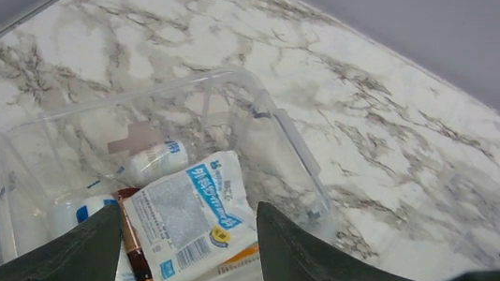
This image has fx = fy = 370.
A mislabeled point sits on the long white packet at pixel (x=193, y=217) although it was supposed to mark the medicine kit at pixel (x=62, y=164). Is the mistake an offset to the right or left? right
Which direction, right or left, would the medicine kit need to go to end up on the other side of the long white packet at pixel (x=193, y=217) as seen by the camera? right
